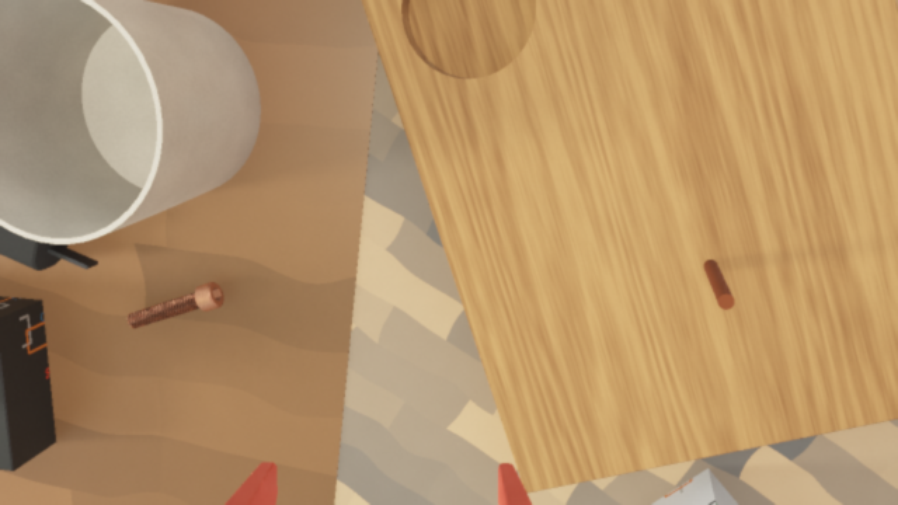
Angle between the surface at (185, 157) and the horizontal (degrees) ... 88
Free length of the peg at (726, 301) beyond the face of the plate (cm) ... 4
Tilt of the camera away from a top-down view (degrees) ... 17
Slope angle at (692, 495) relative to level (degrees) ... 90
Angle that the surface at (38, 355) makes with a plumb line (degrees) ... 0
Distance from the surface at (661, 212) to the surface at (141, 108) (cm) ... 17
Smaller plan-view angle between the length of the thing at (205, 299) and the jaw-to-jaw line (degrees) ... 20
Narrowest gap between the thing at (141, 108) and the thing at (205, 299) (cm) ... 3
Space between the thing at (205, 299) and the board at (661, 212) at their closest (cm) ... 8
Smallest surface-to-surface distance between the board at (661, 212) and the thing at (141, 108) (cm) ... 4
